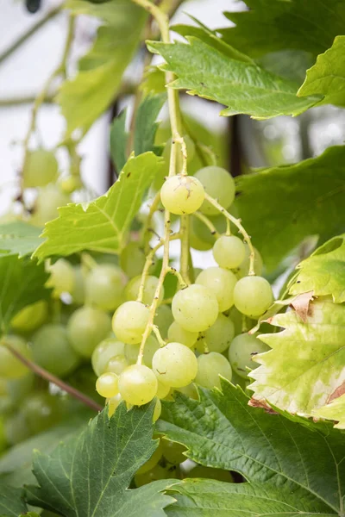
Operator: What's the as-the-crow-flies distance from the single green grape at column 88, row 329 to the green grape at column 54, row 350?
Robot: 0.8 inches.
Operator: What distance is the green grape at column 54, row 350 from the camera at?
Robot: 14.8 inches.
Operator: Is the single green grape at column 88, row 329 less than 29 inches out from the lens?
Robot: Yes.
